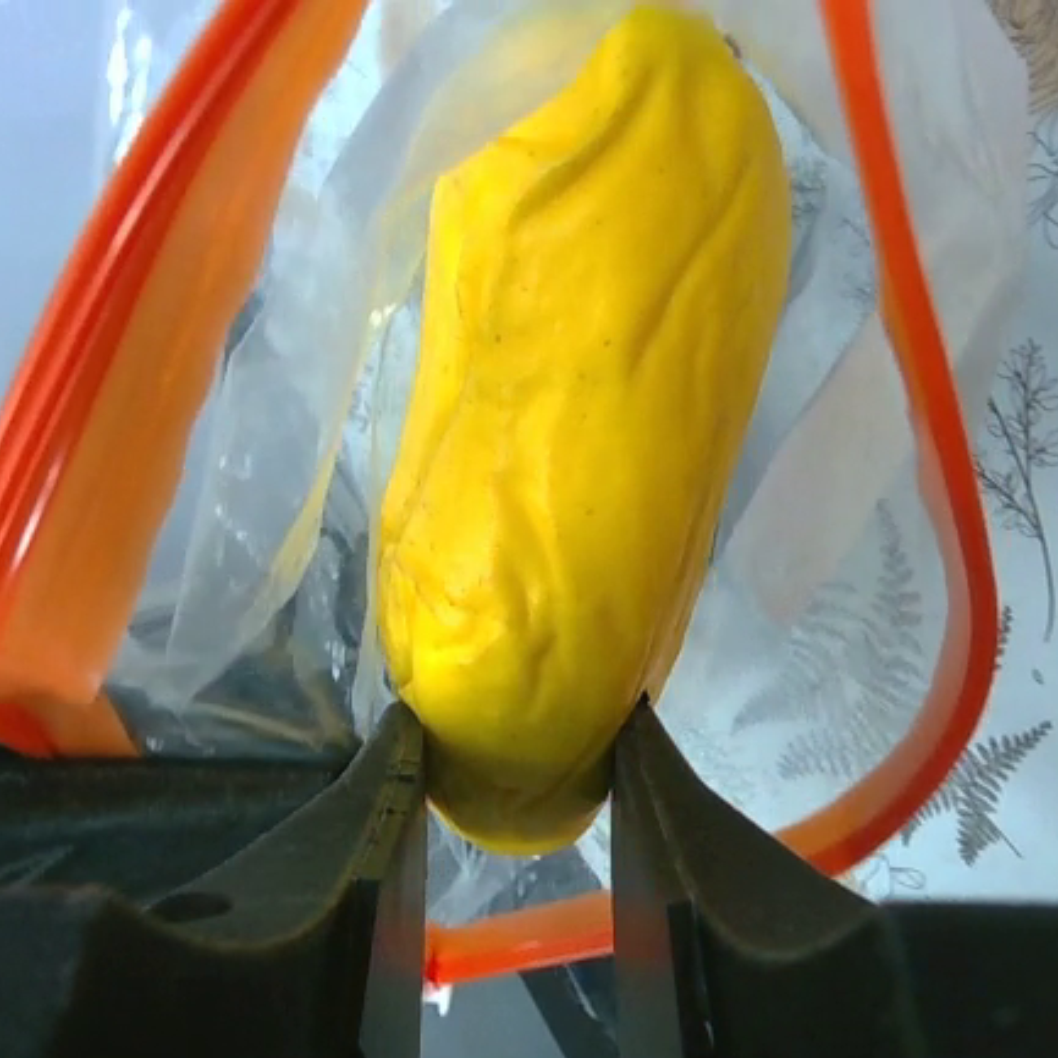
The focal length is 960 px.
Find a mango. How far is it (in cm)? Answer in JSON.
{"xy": [612, 245], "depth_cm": 10.8}
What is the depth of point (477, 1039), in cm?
57.7
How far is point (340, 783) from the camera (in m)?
0.106
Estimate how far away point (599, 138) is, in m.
0.107
